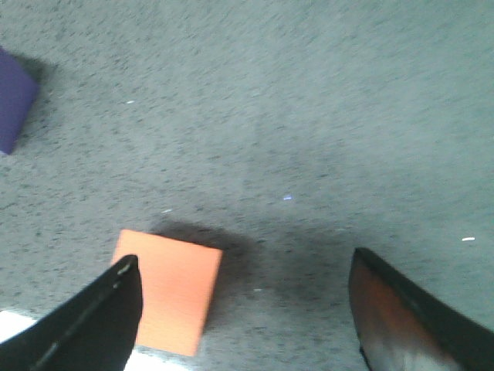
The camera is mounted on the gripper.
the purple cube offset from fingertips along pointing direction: 18.7 centimeters
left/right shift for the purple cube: left 17.0 centimeters
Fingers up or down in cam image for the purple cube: up
